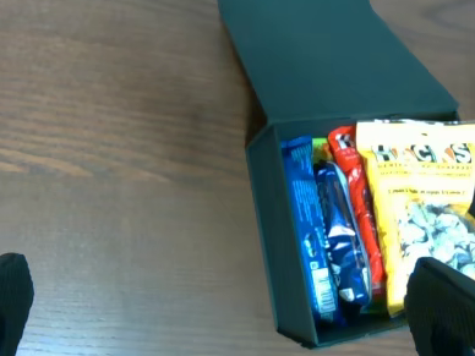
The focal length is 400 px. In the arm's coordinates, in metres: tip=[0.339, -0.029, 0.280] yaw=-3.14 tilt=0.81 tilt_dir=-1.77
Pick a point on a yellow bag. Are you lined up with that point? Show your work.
Yellow bag: at (421, 154)
Where the gripper would land if lowered straight down: (148, 273)
Error right in the image ≈ 0.236 m
Error up in the image ≈ 0.106 m
Image right, in the arm's axes = (cos(yaw), sin(yaw)) = (cos(-3.14), sin(-3.14)) = (-1.000, -0.002)
Image up, in the arm's axes = (-sin(yaw), cos(yaw)) = (0.002, -1.000)
Move = error right × image right + error up × image up = 0.236 × (-1.000, -0.002) + 0.106 × (0.002, -1.000) = (-0.236, -0.106) m
Target = tip + move = (0.339, -0.029) + (-0.236, -0.106) = (0.103, -0.135) m
Distance to move = √((-0.236)² + (-0.106)²) = 0.259 m
Lined up (within 0.02 m)? 0.259 ≥ 0.02, so no
